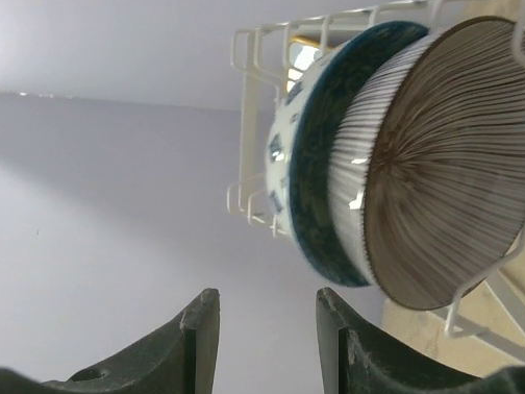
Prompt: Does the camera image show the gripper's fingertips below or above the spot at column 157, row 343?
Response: Above.

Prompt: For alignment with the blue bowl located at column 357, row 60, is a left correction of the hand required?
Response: No.

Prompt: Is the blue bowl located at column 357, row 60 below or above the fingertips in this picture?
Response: Above.

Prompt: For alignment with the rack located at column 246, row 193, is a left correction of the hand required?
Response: Yes.

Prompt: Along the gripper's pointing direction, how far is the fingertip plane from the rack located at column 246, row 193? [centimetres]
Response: 19.7

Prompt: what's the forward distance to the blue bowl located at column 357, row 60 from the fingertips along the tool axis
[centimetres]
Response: 7.3

